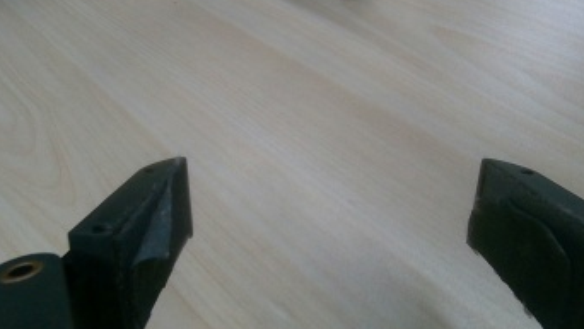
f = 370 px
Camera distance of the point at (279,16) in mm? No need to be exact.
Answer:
221 millimetres
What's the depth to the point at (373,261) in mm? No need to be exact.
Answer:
140 millimetres
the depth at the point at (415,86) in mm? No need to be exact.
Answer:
182 millimetres
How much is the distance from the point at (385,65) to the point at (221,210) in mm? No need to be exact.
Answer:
111 millimetres
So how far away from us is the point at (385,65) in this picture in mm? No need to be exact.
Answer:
191 millimetres
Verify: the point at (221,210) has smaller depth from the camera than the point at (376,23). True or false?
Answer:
true
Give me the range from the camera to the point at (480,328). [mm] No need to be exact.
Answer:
125 millimetres
